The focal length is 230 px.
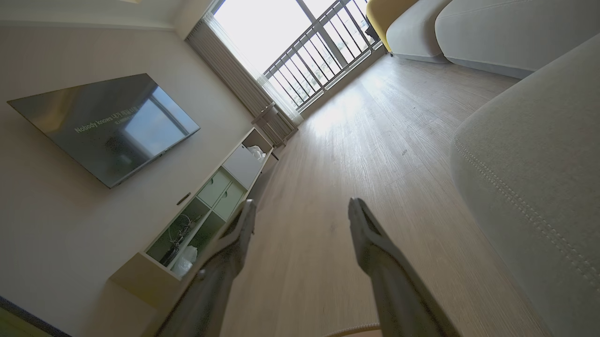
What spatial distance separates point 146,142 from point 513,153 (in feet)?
6.728

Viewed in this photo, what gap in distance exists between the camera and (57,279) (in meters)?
1.018

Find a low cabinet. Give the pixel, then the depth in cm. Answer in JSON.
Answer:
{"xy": [201, 220], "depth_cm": 148.3}

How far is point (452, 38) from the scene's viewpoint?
3.548 ft

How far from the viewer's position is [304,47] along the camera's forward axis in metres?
3.177

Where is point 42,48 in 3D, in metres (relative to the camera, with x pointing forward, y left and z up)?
(1.566, 1.860, 0.861)

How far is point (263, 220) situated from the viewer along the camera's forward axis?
5.476 ft

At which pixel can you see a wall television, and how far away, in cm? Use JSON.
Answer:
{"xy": [108, 123], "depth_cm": 159.1}

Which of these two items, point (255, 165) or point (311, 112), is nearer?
point (255, 165)

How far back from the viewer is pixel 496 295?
0.477 m

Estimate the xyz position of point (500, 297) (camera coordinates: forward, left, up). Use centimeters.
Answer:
(46.9, -42.1, -27.4)

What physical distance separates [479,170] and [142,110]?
2.239m

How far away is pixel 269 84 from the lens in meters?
3.339

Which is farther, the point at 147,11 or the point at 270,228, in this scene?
the point at 147,11

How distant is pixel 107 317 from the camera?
108.7 centimetres

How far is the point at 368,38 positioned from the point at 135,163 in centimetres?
299.7

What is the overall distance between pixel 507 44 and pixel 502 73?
0.171 m

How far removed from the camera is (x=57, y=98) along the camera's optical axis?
4.628ft

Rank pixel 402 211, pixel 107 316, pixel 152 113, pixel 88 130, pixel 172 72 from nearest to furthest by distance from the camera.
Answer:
pixel 402 211
pixel 107 316
pixel 88 130
pixel 152 113
pixel 172 72
